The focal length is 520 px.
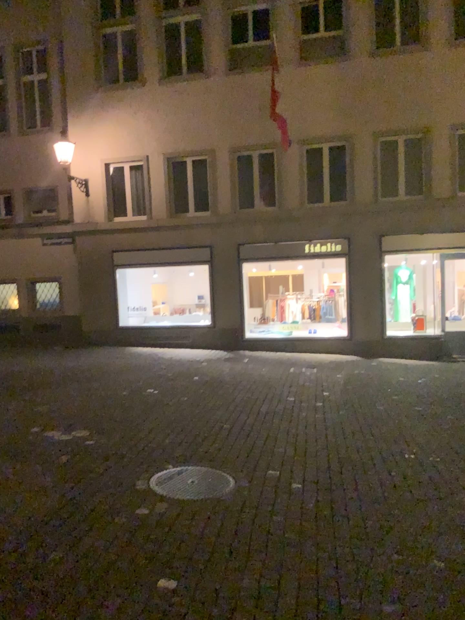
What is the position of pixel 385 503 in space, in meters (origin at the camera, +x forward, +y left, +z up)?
(4.16, -1.23, -1.61)

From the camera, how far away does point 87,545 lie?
335 centimetres

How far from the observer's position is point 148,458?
4.80 metres

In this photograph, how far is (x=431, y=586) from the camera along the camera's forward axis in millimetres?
2998

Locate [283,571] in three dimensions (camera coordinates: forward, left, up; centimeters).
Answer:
(314, -31, -163)

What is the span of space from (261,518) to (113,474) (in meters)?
1.36

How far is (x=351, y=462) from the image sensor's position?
16.4 ft

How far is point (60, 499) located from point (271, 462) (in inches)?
76.0

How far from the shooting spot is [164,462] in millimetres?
4727

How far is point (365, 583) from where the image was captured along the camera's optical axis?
3027mm

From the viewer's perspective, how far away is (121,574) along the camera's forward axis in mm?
3055

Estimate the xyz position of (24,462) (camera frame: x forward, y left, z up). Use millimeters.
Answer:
(4484, 1793, -1379)

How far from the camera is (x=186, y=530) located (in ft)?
11.9

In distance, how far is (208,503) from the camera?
4.06m
